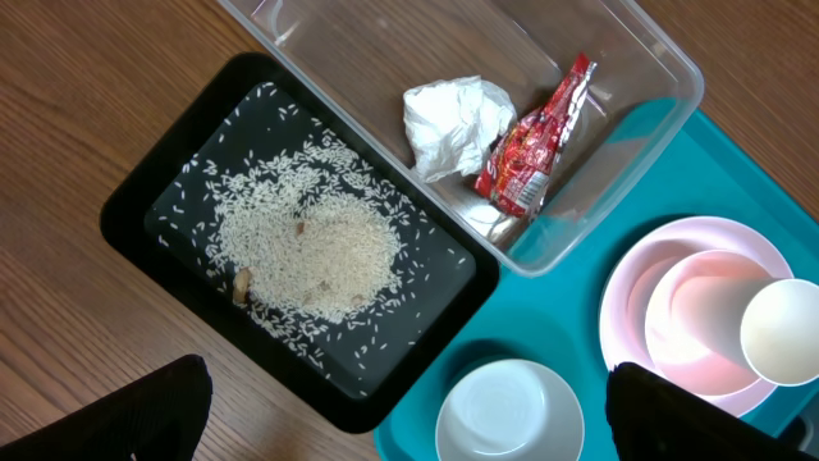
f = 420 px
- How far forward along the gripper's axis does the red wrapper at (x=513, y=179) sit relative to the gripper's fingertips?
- Approx. 24.2 centimetres.
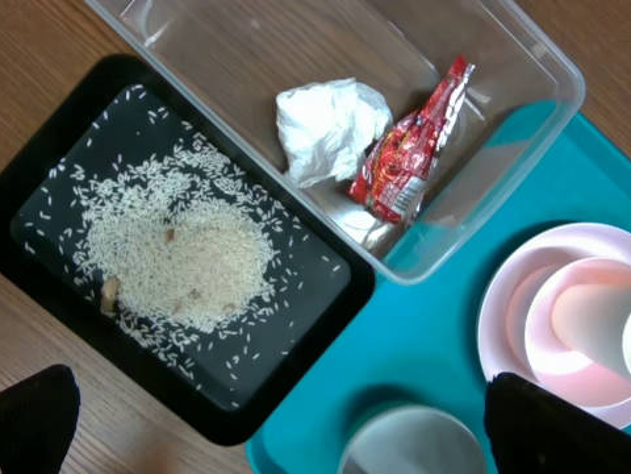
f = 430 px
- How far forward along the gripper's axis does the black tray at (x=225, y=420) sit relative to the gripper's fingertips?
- Approx. 18.3 centimetres.
